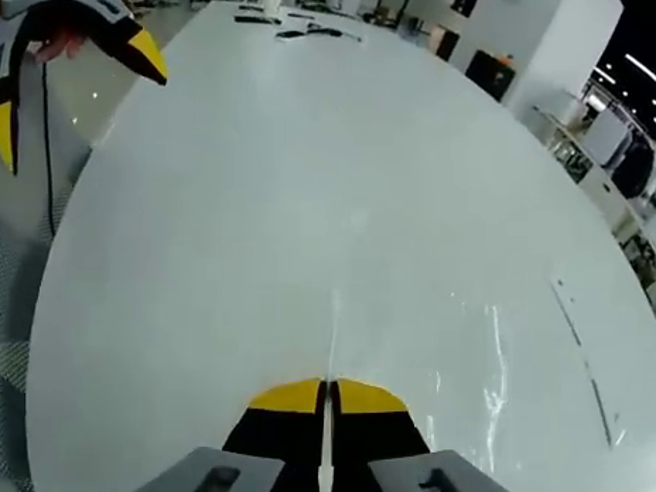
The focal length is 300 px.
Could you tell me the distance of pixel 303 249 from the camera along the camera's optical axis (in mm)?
257

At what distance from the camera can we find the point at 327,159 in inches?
13.79

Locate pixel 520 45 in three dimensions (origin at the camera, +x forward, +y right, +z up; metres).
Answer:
(1.949, 1.900, 1.930)

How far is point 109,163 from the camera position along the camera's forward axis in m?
0.245

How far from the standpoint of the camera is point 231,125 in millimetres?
340

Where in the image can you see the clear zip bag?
[465, 361]

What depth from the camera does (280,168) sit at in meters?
0.313

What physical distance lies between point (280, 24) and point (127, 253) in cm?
96.1

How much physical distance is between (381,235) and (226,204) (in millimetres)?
153

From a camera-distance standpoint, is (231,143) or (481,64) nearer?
(231,143)

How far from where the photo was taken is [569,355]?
272mm

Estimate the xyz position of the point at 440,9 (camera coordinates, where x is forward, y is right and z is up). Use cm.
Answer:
(409.4, 220.4, 456.2)

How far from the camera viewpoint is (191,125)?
1.046 feet

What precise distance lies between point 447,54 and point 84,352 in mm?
3877

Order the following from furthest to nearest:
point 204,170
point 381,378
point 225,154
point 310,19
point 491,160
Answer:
point 310,19 → point 491,160 → point 225,154 → point 204,170 → point 381,378

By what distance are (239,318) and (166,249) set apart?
0.083m

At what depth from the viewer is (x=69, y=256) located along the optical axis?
176 mm

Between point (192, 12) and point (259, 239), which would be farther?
point (192, 12)
